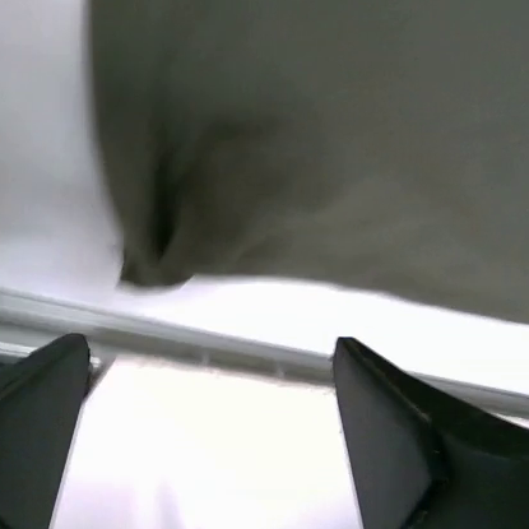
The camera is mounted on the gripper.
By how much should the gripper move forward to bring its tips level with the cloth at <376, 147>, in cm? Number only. 6.6
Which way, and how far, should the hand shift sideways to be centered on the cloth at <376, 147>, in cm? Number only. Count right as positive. 5.7
